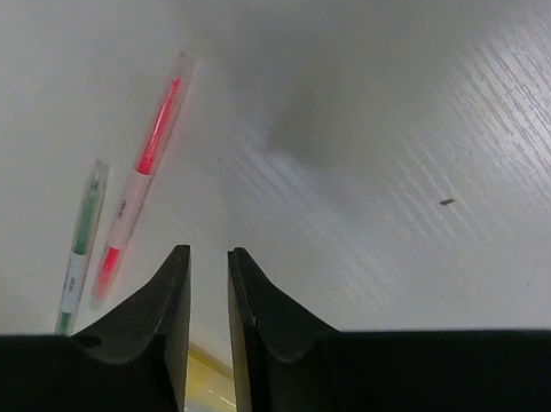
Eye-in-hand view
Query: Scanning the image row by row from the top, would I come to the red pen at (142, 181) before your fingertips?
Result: Yes.
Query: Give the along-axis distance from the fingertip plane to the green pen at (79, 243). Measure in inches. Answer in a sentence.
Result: In the gripper's forward direction, the gap from the tips to the green pen at (79, 243) measures 2.2 in.
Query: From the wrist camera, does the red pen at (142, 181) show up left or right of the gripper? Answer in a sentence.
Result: Relative to my fingers, the red pen at (142, 181) is on my left.
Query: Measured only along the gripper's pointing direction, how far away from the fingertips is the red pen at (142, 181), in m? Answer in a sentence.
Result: Measured along the approach axis, the fingertips are short of the red pen at (142, 181) by 0.057 m.
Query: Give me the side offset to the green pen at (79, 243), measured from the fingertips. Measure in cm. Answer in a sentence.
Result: The left-right offset of the green pen at (79, 243) with respect to the end effector is 7.0 cm to the left.
